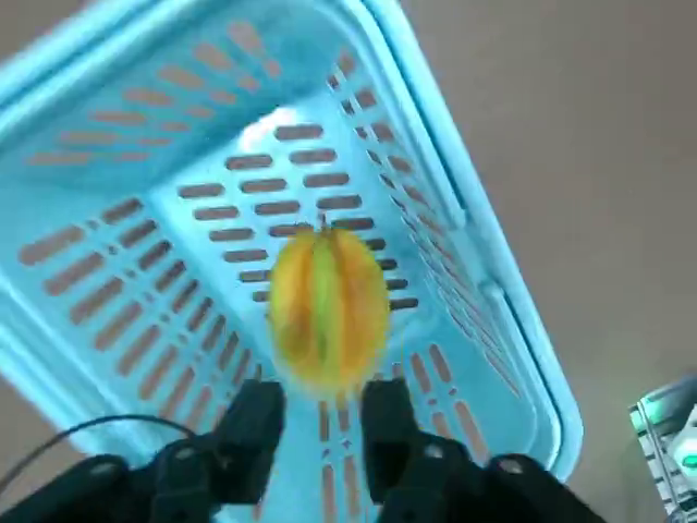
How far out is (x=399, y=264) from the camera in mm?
375

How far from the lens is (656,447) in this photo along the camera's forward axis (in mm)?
475

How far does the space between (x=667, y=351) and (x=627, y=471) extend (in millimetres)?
160

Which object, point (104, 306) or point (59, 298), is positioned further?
point (104, 306)

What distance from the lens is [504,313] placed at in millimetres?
202

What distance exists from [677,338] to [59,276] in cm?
54.0

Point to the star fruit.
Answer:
[327, 311]

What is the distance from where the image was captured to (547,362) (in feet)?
0.686

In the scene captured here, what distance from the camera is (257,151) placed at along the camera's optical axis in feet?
1.104

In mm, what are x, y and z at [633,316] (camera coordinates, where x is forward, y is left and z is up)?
(418, -282, -51)

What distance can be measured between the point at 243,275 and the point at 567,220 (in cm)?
29.5

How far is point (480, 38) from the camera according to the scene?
32.5 cm

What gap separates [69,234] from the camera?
244 mm

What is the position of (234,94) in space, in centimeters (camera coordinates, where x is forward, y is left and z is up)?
(26.2, 7.3, 10.7)

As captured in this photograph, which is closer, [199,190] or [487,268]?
[487,268]

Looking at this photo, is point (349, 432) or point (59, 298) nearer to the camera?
point (59, 298)

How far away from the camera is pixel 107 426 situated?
0.218m

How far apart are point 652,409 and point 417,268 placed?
0.325 m
